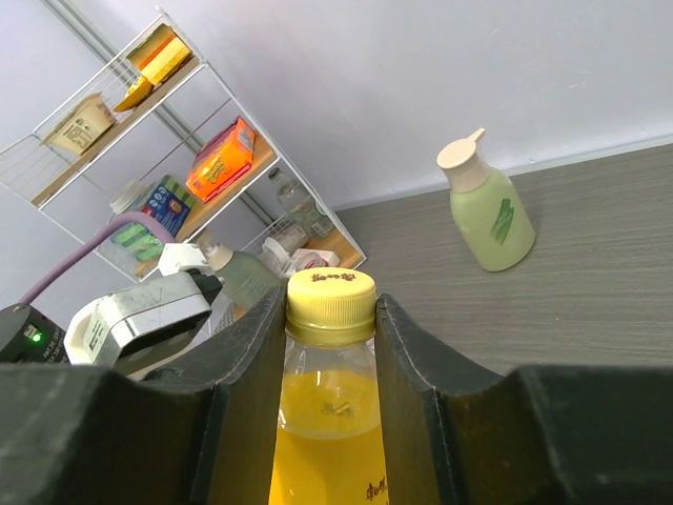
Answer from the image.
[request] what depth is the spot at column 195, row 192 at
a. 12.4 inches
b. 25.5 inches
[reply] b
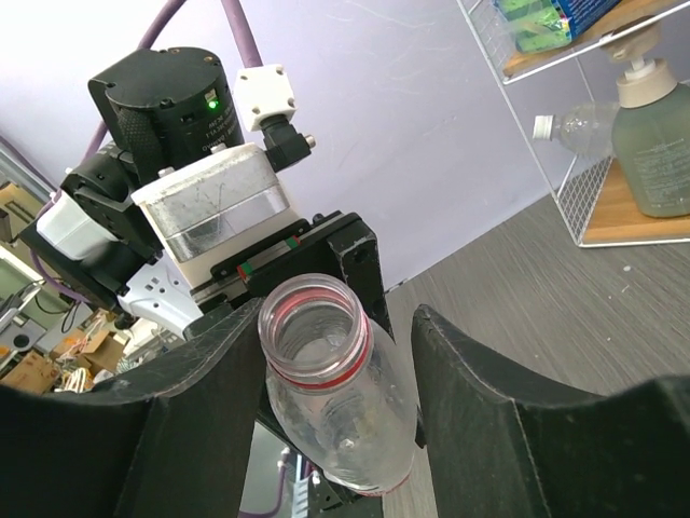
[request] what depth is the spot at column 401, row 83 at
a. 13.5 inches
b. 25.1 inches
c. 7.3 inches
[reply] b
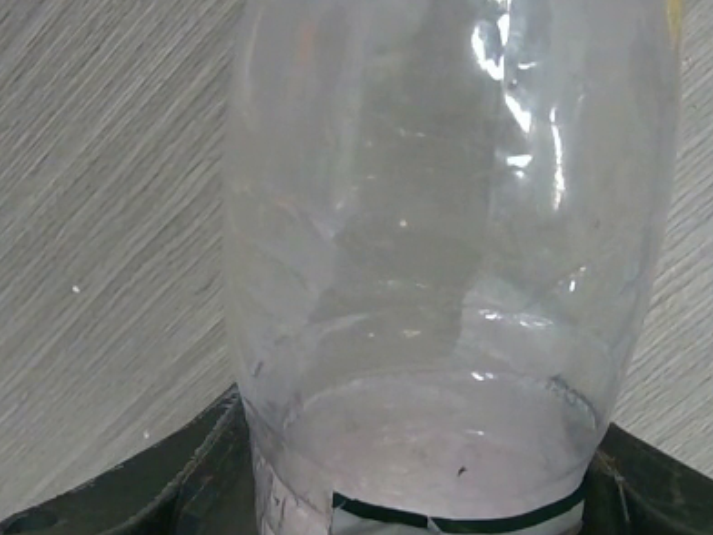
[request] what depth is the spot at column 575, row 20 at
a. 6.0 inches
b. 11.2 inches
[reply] b
